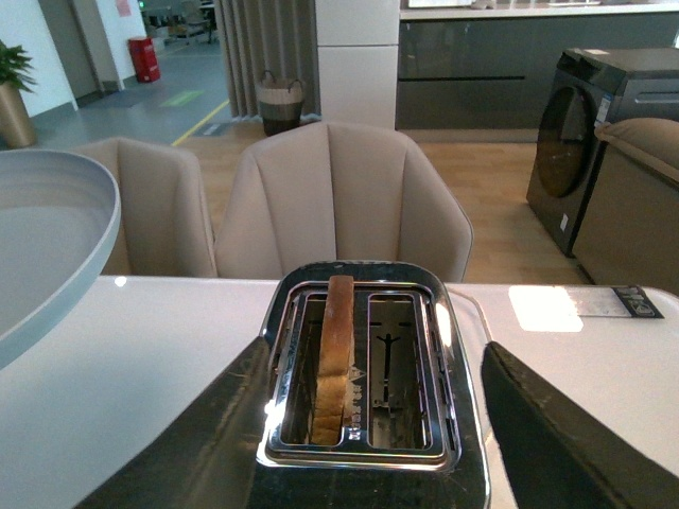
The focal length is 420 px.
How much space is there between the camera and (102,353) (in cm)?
58.0

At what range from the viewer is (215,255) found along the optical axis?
0.76 metres

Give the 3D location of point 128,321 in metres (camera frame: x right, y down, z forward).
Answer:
(-0.319, 0.095, 0.636)

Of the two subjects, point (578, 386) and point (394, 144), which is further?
point (394, 144)

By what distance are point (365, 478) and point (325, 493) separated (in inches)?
0.90

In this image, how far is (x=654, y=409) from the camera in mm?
488

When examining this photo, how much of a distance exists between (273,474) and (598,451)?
0.20m

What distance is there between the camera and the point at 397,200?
877 mm

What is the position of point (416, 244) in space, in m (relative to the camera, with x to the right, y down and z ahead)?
(0.161, -0.031, 0.883)

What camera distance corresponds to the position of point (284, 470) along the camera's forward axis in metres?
0.23

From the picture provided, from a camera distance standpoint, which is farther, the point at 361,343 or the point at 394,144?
the point at 394,144

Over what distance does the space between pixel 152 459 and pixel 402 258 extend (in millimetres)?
861

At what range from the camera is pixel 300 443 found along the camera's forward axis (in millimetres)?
264

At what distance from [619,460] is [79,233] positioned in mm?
272

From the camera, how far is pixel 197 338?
1.973ft

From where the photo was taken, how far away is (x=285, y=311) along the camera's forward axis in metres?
0.35

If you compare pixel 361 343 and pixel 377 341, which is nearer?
pixel 361 343
